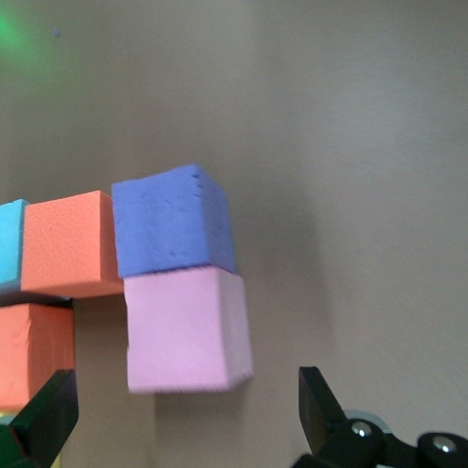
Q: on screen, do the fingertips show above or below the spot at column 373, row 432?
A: above
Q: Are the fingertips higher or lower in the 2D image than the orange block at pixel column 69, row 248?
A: lower
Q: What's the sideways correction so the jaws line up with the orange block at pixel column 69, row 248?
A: left by 3.2 inches
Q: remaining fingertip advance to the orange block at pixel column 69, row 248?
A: about 3.3 inches
